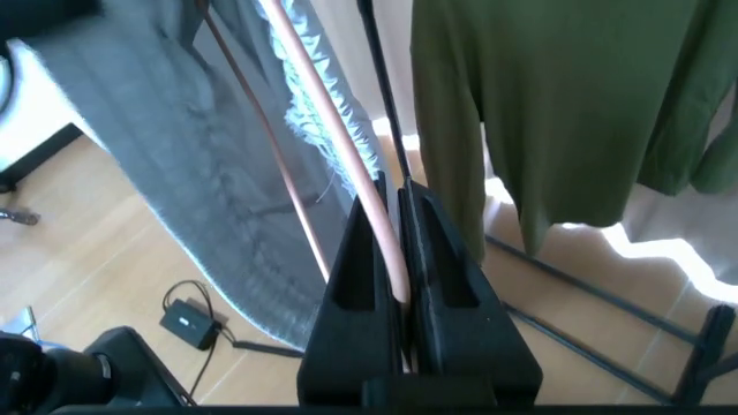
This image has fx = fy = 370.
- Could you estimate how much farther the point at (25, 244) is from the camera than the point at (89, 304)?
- By about 36 cm.
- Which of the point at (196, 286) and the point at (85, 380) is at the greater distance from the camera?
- The point at (196, 286), it's more distant.
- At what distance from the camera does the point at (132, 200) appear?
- The camera is 182 cm from the point at (132, 200).
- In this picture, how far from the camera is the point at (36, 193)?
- About 213 cm from the camera.
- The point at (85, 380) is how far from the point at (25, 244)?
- 205 cm
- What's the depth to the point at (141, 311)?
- The point at (141, 311) sits about 145 cm away.
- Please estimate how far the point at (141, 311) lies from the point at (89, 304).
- approx 31 cm
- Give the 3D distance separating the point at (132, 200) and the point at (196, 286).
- I get 72 cm.
